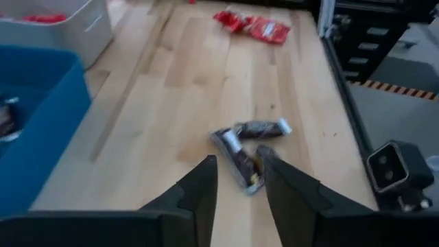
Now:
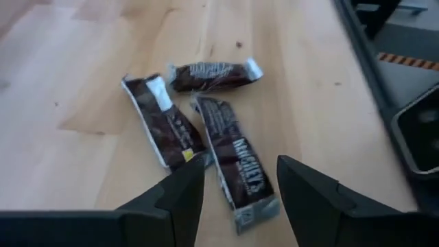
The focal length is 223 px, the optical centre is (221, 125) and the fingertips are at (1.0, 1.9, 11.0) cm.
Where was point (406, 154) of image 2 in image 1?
[373, 180]
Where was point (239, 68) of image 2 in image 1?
[276, 126]
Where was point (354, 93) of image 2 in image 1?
[345, 141]
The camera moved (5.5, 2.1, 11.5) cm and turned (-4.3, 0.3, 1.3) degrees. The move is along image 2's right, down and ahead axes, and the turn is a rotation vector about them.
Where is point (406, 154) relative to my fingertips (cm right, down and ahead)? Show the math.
Same point in image 1: (373, 180)
Lens distortion: small
Without the rotation = (373, 180) rotated by (4.3, -0.3, -1.3) degrees = (370, 159)
Disparity in x = 370 - 406 = -36 px
Pixels from centre = 370 - 221 = 149 px
Depth = (focal length * move right - pixels from centre * move ahead) / disparity = (223 * 5.5 - 149 * 11.5) / (-36) = (1226.5 - 1713.5) / (-36) = -487 / (-36) = 13.5 cm
Right of the camera ≈ 11.4 cm
Down from the camera ≈ 1.8 cm
From the fingertips = (right, down, depth) - fingertips = (11.4, 1.8, 13.5) - (1.0, 1.9, 11.0) = (10.4, -0.1, 2.5) cm
Between the fingers? no
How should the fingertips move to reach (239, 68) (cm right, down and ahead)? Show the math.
Same point in image 1: (276, 126)
Lens distortion: small
Without the rotation = (276, 126) rotated by (4.3, -0.3, -1.3) degrees = (275, 108)
Disparity in y = 108 - 68 = 40 px
Pixels from centre = 108 - 125 = -17 px
Depth = (focal length * move down - pixels from centre * move ahead) / disparity = (223 * 2.1 - (-17) * 11.5) / 40 = (468.3 - (-195.5)) / 40 = 663.8 / 40 = 16.6 cm
Right of the camera = (x - centre x) * depth / focal length = (239 - 221) * 16.6 / 223 = 1.3 cm
Down from the camera = (y - centre y) * depth / focal length = (68 - 125) * 16.6 / 223 = -4.2 cm
From the fingertips = (right, down, depth) - fingertips = (1.3, -4.2, 16.6) - (1.0, 1.9, 11.0) = (0.3, -6.1, 5.6) cm
Between the fingers? no
